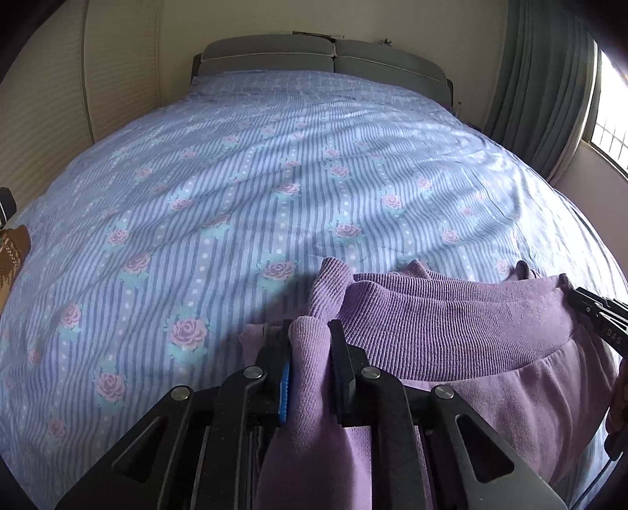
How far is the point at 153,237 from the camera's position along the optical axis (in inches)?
6.52

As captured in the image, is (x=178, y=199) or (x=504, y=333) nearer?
(x=504, y=333)

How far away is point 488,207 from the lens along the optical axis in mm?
246

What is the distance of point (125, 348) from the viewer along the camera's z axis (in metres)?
0.109

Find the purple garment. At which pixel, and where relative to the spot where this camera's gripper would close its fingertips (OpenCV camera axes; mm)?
[451,326], offset (84, 1, -8)

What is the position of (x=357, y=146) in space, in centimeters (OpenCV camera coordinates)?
(6.7, -17.2, 31.1)

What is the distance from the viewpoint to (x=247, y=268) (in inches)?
6.04

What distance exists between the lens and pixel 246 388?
6.7 centimetres

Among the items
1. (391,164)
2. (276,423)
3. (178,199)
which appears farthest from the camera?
(391,164)

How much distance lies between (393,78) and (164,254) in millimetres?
1722

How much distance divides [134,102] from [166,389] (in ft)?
6.371

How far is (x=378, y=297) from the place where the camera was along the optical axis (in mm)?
129

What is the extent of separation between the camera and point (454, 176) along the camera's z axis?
284 millimetres

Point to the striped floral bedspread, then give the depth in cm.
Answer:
[236, 177], 22.8 cm

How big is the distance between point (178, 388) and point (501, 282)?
0.239 metres

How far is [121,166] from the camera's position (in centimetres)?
26.3

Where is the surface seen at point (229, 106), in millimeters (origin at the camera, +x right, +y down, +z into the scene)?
(-227, -446, 534)

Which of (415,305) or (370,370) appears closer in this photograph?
(370,370)
